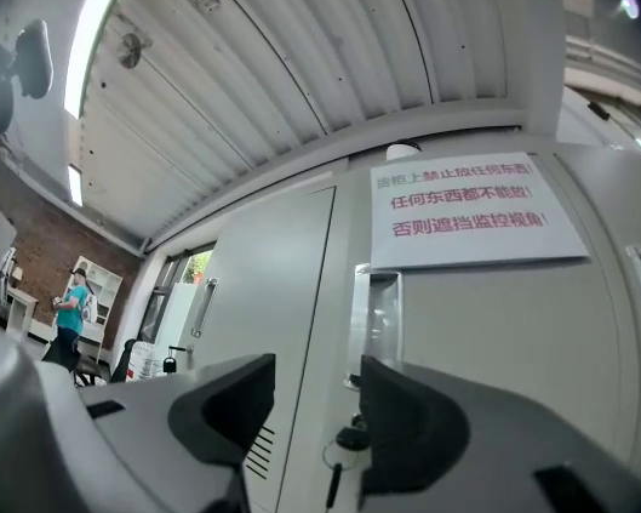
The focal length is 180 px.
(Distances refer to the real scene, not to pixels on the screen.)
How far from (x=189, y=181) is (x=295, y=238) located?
2.160m

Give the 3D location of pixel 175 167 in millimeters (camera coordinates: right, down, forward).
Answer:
(-1514, -956, 1518)

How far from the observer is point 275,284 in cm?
22.8

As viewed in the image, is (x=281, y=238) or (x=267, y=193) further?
(x=267, y=193)

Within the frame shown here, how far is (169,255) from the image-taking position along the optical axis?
115.71 inches

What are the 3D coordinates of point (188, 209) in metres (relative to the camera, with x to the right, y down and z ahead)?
(-1.790, -0.667, 2.134)

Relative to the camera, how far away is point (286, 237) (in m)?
0.267

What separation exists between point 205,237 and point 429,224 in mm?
2511

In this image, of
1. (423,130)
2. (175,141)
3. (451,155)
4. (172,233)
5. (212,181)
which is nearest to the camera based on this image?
(451,155)

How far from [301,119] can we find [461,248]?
54.81 inches

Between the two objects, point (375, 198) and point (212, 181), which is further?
point (212, 181)

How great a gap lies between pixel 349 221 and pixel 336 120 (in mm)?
1253

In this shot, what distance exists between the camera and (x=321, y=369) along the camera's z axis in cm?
14.9

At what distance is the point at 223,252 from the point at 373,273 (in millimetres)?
301

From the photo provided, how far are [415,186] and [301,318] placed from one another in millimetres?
199

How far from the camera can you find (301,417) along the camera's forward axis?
0.429ft

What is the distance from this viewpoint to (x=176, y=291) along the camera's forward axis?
227.9 cm

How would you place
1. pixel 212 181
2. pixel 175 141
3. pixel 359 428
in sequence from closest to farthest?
pixel 359 428 < pixel 175 141 < pixel 212 181

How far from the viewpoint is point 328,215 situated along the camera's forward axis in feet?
0.812

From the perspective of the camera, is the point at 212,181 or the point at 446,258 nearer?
the point at 446,258

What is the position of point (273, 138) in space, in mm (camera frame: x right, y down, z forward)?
(-359, -922, 1277)

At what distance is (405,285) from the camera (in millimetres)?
149

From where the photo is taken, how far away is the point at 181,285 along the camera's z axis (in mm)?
2270
